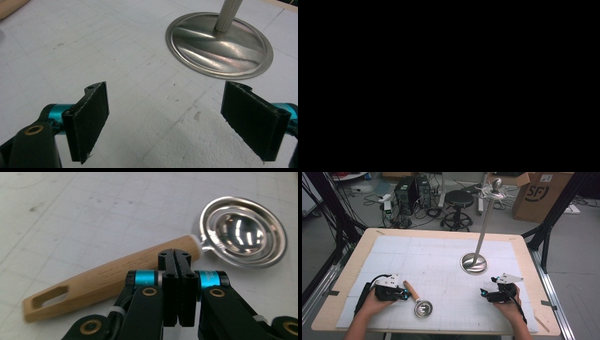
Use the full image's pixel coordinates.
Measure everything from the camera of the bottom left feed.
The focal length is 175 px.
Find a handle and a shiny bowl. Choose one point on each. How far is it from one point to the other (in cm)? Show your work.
Handle: at (102, 280), depth ≈ 11.0 cm
Shiny bowl: at (243, 232), depth ≈ 15.6 cm
Gap in the image plane ≈ 11.7 cm
Depth gap = 15.6 − 11.0 = 4.6 cm
Distance = √(gap in the image plane² + depth gap²) = √(11.7² + 4.6²) = 12.6 cm
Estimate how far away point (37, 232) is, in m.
0.143
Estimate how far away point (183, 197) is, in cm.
18.0
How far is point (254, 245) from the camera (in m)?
0.148
